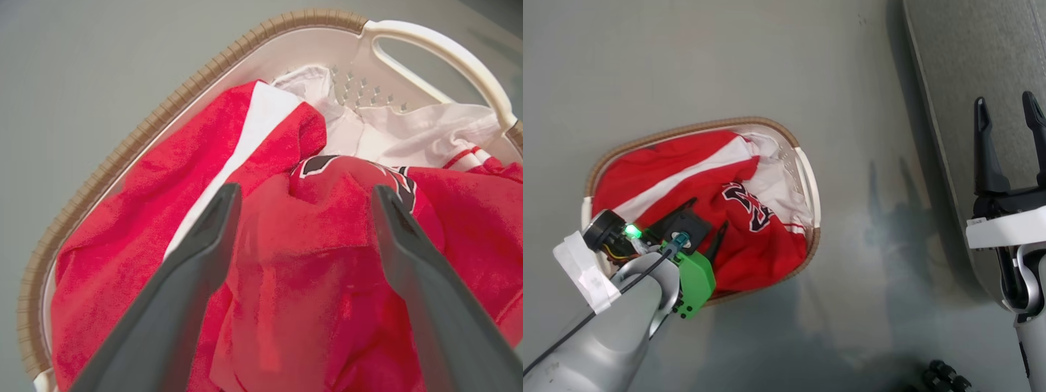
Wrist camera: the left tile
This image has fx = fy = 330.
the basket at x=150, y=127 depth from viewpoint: 8.9 in
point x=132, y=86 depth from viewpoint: 14.9 in
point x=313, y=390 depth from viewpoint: 5.2 in
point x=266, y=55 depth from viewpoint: 9.5 in
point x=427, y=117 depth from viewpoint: 9.0 in
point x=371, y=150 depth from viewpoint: 10.2 in
